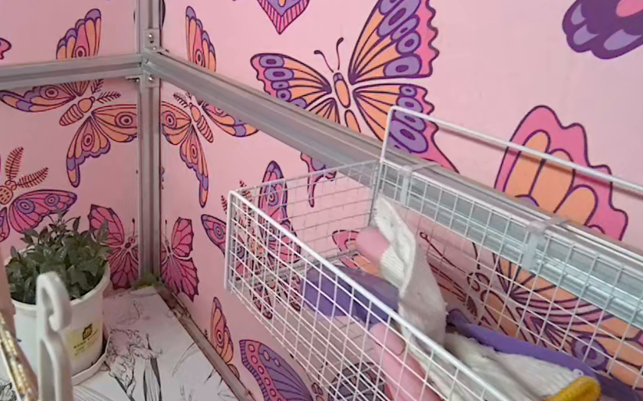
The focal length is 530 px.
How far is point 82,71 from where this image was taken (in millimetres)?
763

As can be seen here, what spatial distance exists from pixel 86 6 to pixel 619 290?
72.6cm

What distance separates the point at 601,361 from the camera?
42.3 cm

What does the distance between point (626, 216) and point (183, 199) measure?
619mm

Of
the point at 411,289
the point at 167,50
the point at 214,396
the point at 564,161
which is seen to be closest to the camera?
the point at 411,289

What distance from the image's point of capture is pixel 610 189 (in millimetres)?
402

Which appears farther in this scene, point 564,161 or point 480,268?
point 480,268

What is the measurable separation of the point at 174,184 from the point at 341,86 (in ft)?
1.402

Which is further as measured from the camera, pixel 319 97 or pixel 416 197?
pixel 319 97

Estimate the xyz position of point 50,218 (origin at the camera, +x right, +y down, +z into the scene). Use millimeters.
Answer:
(-468, 28, 828)

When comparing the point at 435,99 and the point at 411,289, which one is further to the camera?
the point at 435,99

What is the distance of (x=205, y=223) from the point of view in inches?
32.20

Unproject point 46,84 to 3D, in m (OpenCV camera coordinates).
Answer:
(-0.420, -0.170, 0.733)

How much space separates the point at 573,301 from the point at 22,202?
74.8 centimetres

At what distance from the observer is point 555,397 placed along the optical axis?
0.964 feet

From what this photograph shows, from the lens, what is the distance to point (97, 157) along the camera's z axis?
852 mm

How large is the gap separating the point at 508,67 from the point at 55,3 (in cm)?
62.1

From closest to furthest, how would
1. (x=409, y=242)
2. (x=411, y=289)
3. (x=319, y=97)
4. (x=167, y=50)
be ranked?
(x=411, y=289) < (x=409, y=242) < (x=319, y=97) < (x=167, y=50)

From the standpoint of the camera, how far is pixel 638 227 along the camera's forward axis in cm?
39.5

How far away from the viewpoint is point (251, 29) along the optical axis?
64.6 centimetres

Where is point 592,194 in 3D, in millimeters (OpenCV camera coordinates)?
(162, -3, 410)

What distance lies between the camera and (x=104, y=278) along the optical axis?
701mm

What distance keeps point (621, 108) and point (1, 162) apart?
76.0cm
